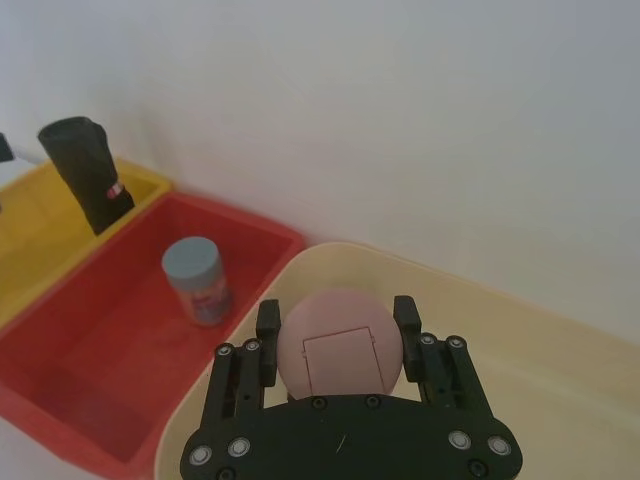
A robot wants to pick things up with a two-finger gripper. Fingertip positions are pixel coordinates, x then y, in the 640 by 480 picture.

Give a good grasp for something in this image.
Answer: [[161, 292], [233, 263]]

